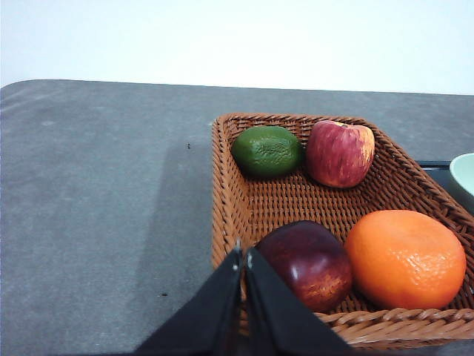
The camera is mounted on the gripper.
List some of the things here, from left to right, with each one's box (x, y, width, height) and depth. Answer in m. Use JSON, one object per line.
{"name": "brown wicker basket", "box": [212, 113, 262, 236], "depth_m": 0.326}
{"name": "red apple", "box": [256, 220, 97, 92], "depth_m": 0.202}
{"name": "red apple", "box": [306, 120, 69, 68], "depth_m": 0.340}
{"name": "orange fruit", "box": [344, 210, 122, 99], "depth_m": 0.214}

